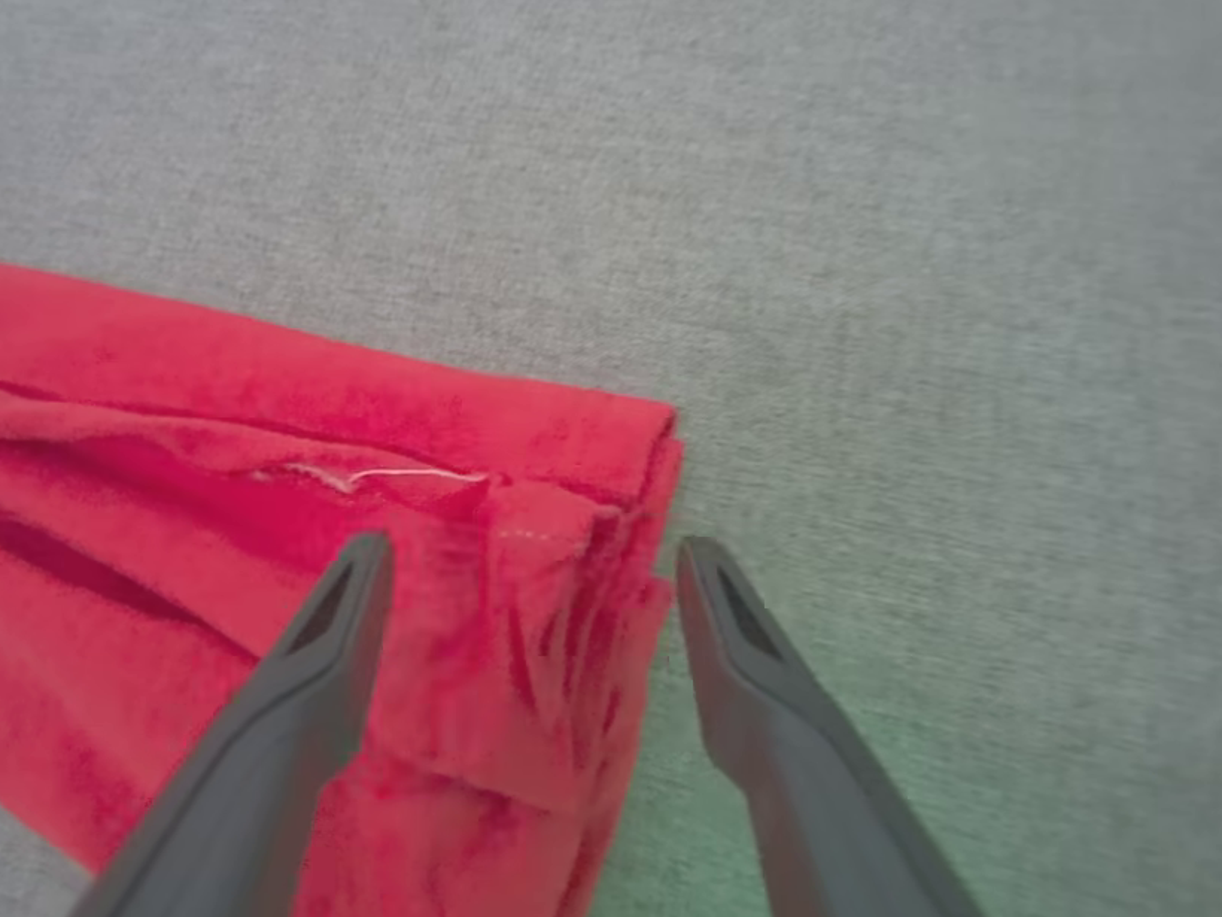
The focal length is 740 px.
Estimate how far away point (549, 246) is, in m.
0.17
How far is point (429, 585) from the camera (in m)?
0.13
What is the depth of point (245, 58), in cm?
20.2
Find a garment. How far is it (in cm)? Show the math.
Pixel: (18, 383)
Endpoints: (31, 827), (144, 293)
Size in pixels = √((144 - 31)² + (827 - 293)²) = 546 px
Physical size ≈ 10.6 cm
Distance = focal length · physical size / size in pixels = 740 · 10.6 / 546 = 14.4 cm
